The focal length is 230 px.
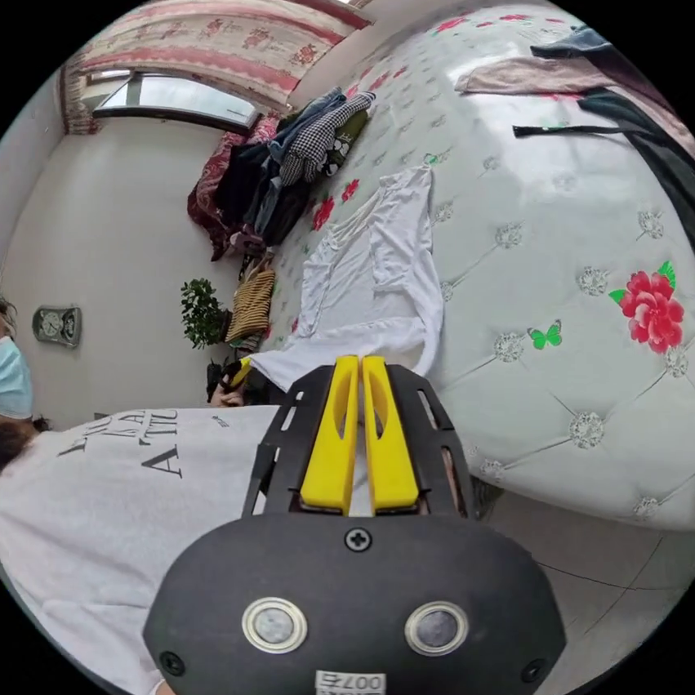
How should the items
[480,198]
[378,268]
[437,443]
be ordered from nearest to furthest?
[437,443] < [480,198] < [378,268]

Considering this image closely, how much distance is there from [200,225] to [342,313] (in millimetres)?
1677

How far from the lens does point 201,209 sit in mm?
1296

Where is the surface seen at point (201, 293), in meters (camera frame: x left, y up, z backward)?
(0.829, 0.315, -1.137)

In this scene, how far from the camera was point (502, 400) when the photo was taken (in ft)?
0.67

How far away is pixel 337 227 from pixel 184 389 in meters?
1.60

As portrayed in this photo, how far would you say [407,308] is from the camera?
13.20 inches

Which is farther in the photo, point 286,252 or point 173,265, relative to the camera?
point 173,265

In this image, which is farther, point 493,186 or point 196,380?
point 196,380

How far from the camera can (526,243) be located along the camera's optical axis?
20.1cm

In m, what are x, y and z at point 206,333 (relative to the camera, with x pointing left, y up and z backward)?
(0.833, 0.091, -1.207)

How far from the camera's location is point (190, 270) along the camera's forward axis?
1.42m

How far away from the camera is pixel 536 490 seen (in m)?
0.15

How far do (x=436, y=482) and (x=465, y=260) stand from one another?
290 mm

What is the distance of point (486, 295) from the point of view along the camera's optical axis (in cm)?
24.0

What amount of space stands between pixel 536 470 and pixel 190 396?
75.44 inches

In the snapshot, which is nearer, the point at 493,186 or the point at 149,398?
the point at 493,186

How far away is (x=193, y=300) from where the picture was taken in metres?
1.18

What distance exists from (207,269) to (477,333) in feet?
5.96

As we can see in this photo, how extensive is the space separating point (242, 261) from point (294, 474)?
1.75 metres

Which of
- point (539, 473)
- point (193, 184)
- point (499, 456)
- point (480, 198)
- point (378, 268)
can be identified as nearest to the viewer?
point (539, 473)

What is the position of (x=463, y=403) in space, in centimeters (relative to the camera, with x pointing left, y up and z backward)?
(-13.5, -6.4, -24.1)

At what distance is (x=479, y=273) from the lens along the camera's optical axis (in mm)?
249
